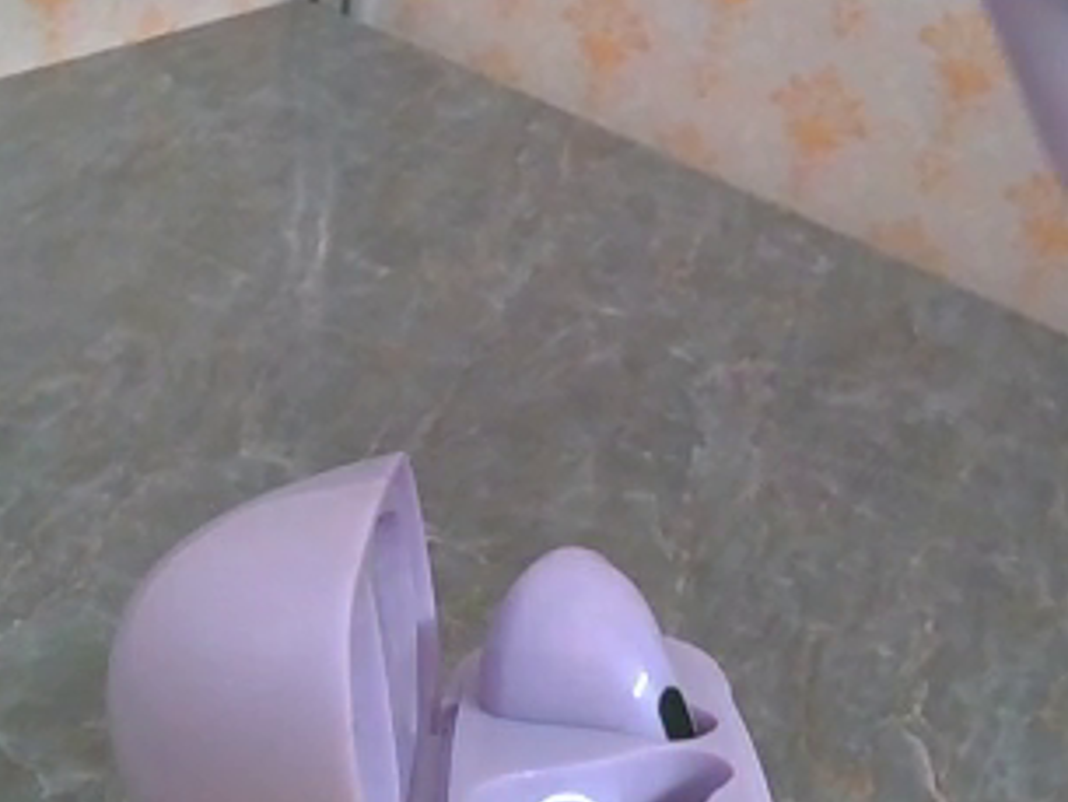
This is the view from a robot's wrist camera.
Query: Would a gripper starting at the right edge of the image have less or more risk of hitting the lavender charging case at (320, 775) than one at the left edge?
Result: less
Query: From the middle of the image, which direction, left or right, should a sideways sweep go so that it meets the lavender charging case at (320, 775) on its way to the border?
Result: left
